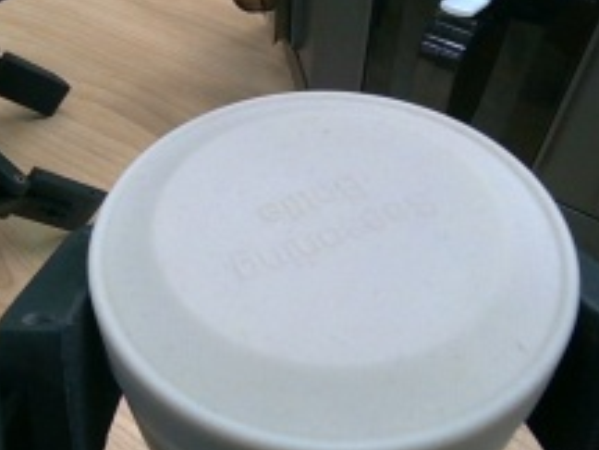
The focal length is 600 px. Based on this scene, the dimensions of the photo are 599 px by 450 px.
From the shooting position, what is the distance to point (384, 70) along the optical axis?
0.250 metres

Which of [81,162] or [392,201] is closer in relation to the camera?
[392,201]

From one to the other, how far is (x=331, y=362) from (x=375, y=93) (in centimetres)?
20.8

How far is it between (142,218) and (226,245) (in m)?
0.012

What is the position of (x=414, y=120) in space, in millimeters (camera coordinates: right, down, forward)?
(17, -16, 93)

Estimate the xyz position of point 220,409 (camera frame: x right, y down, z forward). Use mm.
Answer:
(-8, 19, 61)

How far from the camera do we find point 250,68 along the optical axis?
364mm

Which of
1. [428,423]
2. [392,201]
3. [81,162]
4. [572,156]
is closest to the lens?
[428,423]

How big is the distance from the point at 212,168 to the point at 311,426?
4.0cm

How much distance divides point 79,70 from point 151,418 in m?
0.335

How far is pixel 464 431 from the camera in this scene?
6.2 centimetres

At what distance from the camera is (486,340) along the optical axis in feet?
0.226

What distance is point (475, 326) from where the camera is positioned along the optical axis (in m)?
0.070

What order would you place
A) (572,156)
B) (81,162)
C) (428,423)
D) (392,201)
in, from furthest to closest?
(81,162) → (572,156) → (392,201) → (428,423)

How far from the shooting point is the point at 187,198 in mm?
81

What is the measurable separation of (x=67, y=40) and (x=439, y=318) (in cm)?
37.7

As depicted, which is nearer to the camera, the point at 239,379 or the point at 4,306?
the point at 239,379

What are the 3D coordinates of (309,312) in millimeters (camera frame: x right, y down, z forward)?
(1, 10, 70)

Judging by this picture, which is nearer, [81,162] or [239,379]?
[239,379]

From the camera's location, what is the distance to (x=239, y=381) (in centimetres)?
6.3

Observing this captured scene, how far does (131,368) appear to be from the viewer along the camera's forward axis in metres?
0.065

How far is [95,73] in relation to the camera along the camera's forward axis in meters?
0.358
